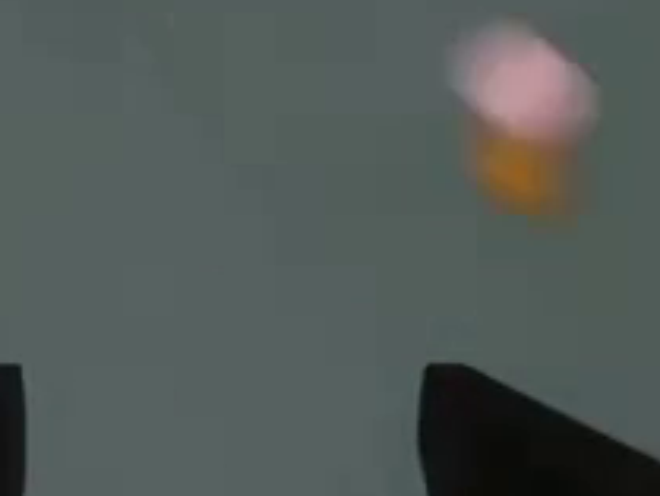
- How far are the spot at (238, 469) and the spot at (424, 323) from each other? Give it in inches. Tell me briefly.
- It's about 2.9 inches.
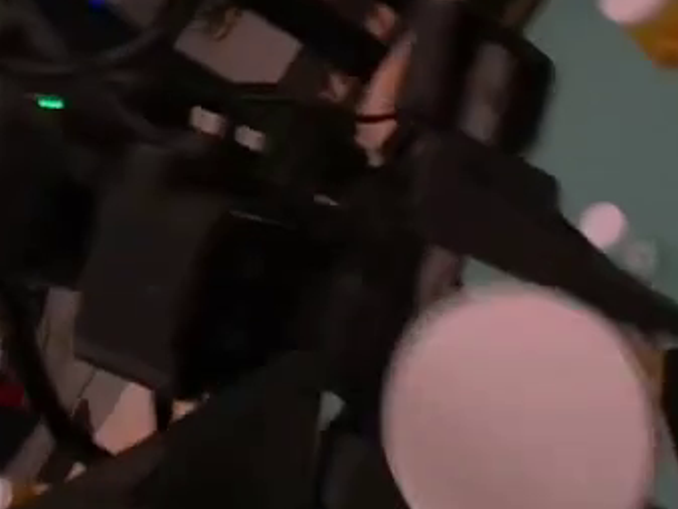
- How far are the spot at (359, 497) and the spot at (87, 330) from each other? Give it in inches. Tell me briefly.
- It's about 3.0 inches.
